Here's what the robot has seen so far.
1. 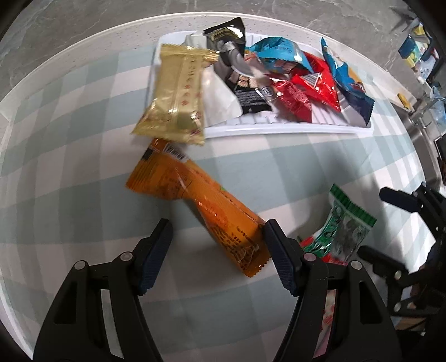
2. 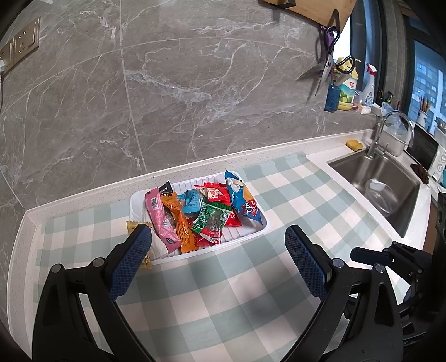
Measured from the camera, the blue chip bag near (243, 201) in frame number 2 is 37 cm away.
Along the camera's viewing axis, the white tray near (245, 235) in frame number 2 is 37 cm out.
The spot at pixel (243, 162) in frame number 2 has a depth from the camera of 55 cm.
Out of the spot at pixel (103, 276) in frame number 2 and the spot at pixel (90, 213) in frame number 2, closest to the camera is the spot at pixel (103, 276) in frame number 2.
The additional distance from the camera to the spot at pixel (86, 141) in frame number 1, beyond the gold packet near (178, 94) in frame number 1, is 3 cm.
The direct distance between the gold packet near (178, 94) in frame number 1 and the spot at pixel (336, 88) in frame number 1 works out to 23 cm.
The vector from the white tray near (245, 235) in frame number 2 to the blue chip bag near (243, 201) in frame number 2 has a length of 8 cm.
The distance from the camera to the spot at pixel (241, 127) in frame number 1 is 14 cm.
